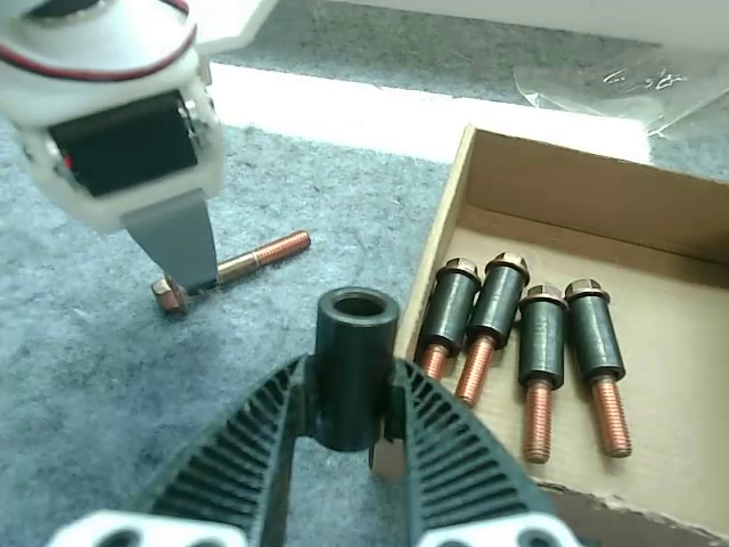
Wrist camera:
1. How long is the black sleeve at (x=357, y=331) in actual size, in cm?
My estimate is 4.0 cm.
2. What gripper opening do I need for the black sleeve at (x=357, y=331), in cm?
1.8 cm or so.
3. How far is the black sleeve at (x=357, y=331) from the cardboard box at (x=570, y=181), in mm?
About 177 mm, straight-line.
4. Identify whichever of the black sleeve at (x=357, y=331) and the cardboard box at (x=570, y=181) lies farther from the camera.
The cardboard box is further.
